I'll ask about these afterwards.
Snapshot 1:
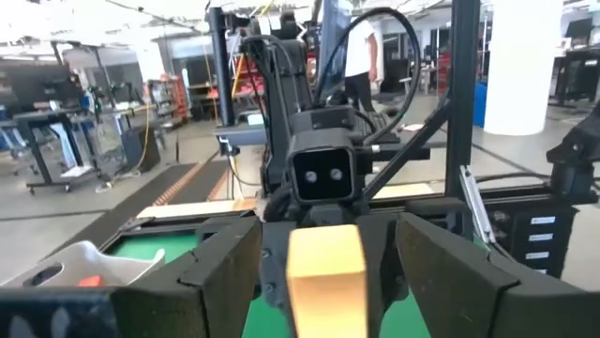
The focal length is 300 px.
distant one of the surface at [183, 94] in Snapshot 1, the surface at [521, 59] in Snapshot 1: The surface at [183, 94] in Snapshot 1
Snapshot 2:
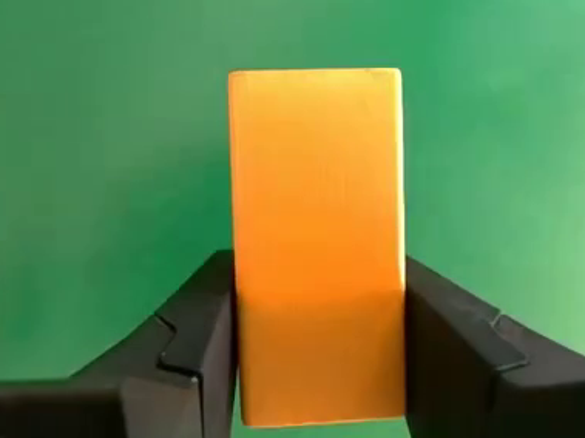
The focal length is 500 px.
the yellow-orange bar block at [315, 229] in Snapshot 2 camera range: 8 centimetres
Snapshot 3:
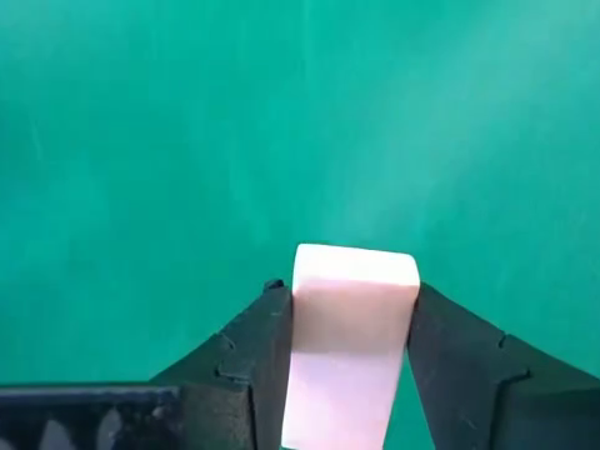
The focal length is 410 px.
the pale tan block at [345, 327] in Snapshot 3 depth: 10 centimetres
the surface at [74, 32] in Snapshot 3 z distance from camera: 17 centimetres
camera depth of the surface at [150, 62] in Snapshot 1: 466 centimetres
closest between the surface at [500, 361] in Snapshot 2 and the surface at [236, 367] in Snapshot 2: The surface at [500, 361] in Snapshot 2
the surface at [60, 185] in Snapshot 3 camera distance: 17 centimetres
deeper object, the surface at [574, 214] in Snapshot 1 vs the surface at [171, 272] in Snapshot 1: The surface at [574, 214] in Snapshot 1
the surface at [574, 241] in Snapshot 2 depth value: 16 centimetres
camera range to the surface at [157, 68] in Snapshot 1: 473 centimetres
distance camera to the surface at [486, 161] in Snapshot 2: 16 centimetres
